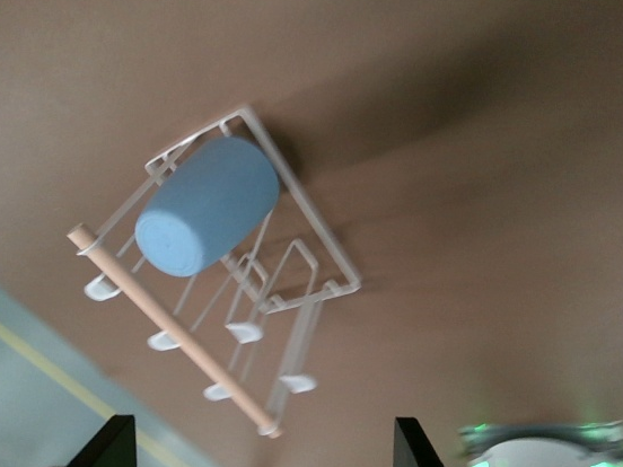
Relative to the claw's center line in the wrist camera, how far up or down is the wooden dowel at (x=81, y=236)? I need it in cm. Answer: Go 6.6 centimeters up.
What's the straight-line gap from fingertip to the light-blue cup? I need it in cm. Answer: The gap is 18.9 centimeters.
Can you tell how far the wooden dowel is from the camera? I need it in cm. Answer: Approximately 28.2 centimeters.
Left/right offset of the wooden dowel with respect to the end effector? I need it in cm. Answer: From here, 12.8 centimeters left.
